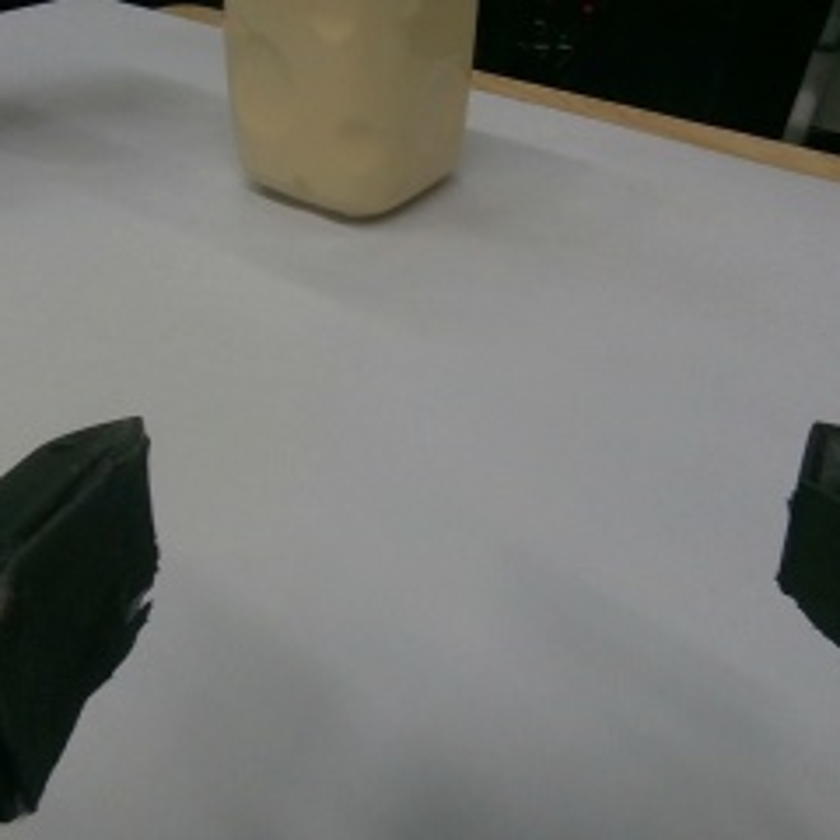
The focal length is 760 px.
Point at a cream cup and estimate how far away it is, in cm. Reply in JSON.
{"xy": [351, 96], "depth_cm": 27.9}
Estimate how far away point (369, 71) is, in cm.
27.4
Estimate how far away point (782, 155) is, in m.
0.440
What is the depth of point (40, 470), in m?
0.075
